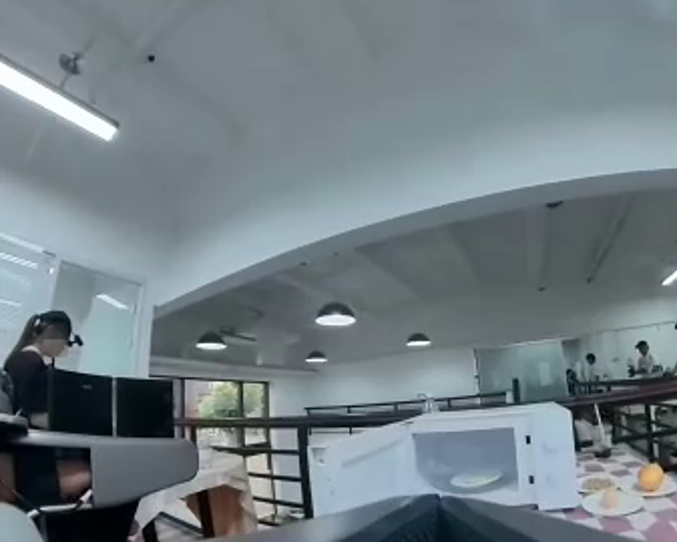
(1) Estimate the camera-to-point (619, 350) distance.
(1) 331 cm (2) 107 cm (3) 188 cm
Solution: (1)
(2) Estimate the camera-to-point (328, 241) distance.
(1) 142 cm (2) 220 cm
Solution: (2)
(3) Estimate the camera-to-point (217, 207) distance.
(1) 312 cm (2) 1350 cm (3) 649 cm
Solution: (1)
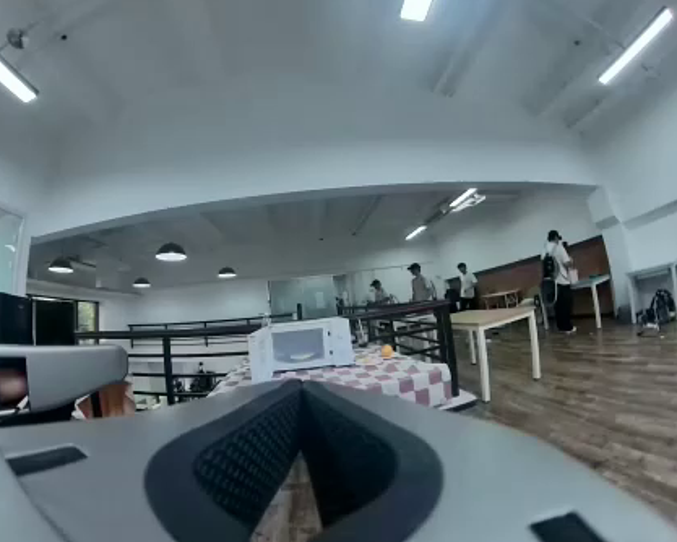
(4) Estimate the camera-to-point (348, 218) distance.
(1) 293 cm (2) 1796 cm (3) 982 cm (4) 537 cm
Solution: (4)
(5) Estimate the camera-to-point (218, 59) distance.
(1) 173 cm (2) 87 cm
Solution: (1)
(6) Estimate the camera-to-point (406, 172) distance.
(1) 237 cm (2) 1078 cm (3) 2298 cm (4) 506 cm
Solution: (1)
